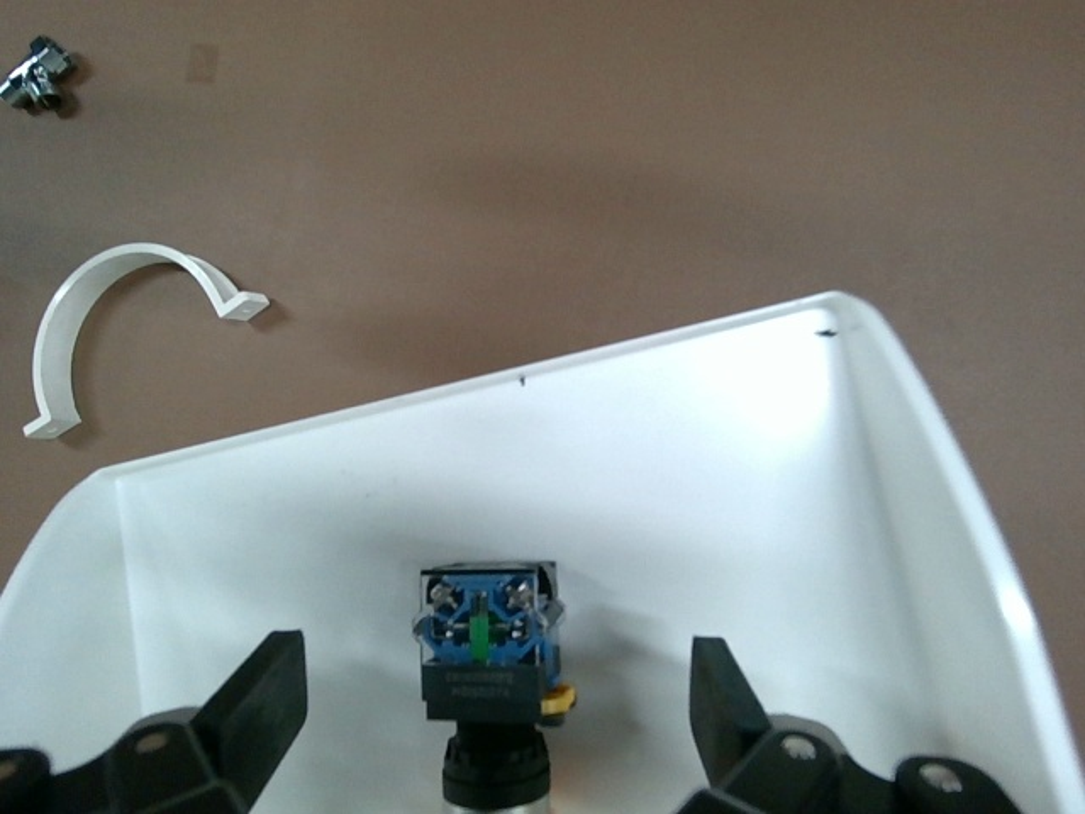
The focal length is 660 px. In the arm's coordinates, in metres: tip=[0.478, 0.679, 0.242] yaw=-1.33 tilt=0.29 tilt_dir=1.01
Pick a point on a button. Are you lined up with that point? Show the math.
Button: at (489, 636)
Where the gripper would land: (513, 638)
Gap right in the image ≈ -0.007 m
Gap up in the image ≈ 0.000 m
Image right, in the arm's axes = (cos(yaw), sin(yaw)) = (cos(-1.33), sin(-1.33)) = (0.238, -0.971)
Image up, in the arm's axes = (-sin(yaw), cos(yaw)) = (0.971, 0.238)
Move = gap right × image right + gap up × image up = -0.007 × (0.238, -0.971) + 0.000 × (0.971, 0.238) = (-0.002, 0.007) m
Goal = tip + move = (0.478, 0.679) + (-0.002, 0.007) = (0.476, 0.686) m
Distance to move = √((-0.002)² + 0.007²) = 0.007 m
Lined up (within 0.02 m)? 0.007 < 0.02, so yes
